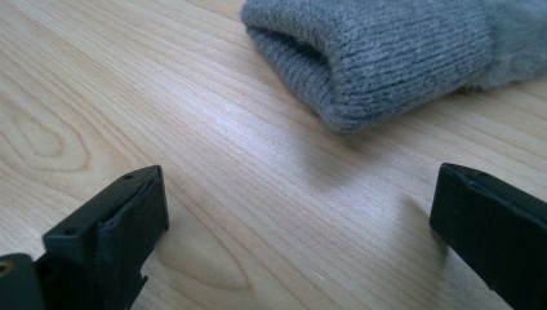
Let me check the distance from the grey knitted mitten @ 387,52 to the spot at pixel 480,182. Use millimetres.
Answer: 42 millimetres.
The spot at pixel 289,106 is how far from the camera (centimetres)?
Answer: 12.1 centimetres.
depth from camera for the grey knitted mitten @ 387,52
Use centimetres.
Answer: 8.0 centimetres.
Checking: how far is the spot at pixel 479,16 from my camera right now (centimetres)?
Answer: 9.1 centimetres.
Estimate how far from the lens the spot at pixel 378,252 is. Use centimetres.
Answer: 9.4 centimetres.
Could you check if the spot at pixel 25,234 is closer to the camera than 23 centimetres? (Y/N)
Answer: Y.
